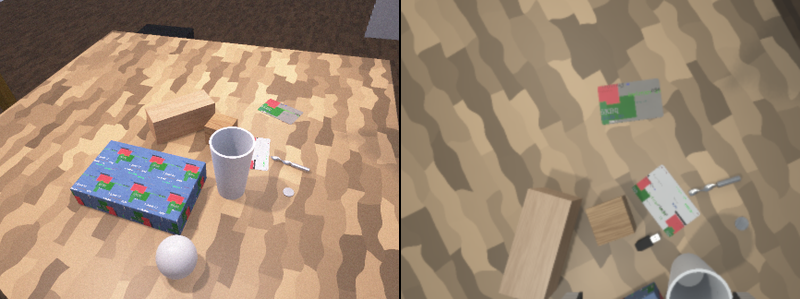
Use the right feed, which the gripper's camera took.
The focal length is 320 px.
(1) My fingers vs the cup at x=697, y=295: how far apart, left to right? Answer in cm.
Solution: Right by 6.5 cm.
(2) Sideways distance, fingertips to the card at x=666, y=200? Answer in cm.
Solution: Right by 3.1 cm.
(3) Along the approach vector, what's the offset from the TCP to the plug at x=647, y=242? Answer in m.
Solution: 0.272 m.
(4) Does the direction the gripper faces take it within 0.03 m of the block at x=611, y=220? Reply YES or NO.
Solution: NO.
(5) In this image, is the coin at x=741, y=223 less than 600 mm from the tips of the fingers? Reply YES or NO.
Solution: YES.
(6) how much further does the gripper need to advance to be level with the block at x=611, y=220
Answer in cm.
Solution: 24.6 cm.
